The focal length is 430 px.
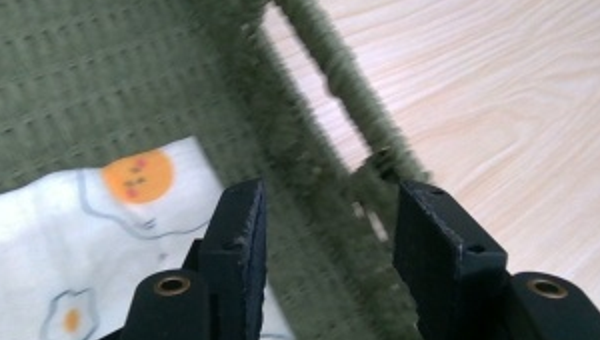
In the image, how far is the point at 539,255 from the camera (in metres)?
0.280

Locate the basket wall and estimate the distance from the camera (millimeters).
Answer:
[321,59], 157 millimeters

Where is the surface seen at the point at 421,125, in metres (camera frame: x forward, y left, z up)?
(0.294, -0.081, 0.030)

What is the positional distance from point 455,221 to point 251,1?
0.474ft

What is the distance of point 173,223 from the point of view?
0.216 metres

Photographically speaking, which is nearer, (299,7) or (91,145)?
(299,7)

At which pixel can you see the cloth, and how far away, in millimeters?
[61,249], 194 millimeters

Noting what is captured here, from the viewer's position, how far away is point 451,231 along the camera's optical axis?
0.078 metres

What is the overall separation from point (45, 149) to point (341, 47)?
0.552 ft

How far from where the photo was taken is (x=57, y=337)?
18.2cm

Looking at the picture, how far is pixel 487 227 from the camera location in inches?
10.94

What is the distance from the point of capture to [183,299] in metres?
0.065

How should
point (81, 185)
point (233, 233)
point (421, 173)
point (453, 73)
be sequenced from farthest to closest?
point (453, 73) → point (81, 185) → point (421, 173) → point (233, 233)

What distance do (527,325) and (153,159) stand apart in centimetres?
20.0

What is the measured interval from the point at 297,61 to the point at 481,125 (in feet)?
0.449

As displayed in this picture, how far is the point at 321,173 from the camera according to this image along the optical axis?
0.672 ft

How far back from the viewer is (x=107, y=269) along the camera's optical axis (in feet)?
0.650

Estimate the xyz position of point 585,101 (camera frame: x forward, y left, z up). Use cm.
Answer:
(34.4, -22.3, 5.4)

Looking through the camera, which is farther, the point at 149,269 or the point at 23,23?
the point at 23,23
